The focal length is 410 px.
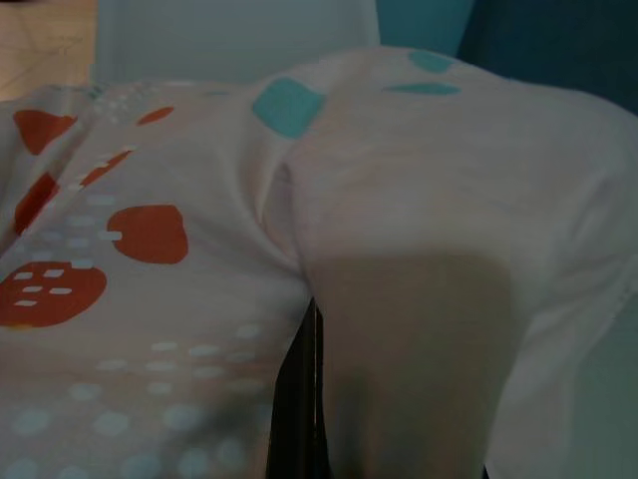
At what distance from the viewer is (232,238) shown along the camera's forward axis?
107 mm

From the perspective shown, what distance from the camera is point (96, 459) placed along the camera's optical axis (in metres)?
0.076

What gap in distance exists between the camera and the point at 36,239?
0.118 metres

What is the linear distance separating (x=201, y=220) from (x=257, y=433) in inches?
2.18

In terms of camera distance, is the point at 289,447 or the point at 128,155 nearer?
the point at 289,447

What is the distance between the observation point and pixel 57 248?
116 millimetres

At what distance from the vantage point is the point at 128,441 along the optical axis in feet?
0.257

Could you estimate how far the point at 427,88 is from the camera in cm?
11.4

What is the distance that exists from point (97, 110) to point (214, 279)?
9.3 cm

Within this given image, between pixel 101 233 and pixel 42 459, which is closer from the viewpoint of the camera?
pixel 42 459

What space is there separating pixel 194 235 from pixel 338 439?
0.066 metres

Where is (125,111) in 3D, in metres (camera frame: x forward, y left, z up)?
(0.151, 0.071, 0.046)

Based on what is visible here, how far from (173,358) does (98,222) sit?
0.048m

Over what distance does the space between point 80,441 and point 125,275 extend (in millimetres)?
43

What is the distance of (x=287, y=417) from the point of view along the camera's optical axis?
0.220 feet

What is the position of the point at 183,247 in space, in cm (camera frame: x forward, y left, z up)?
(11.0, 3.6, -0.4)

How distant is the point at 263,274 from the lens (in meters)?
0.105

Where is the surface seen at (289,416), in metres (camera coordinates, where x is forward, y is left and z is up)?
(0.067, 0.004, -0.030)

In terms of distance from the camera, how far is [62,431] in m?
0.078

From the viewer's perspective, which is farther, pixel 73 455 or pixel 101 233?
pixel 101 233
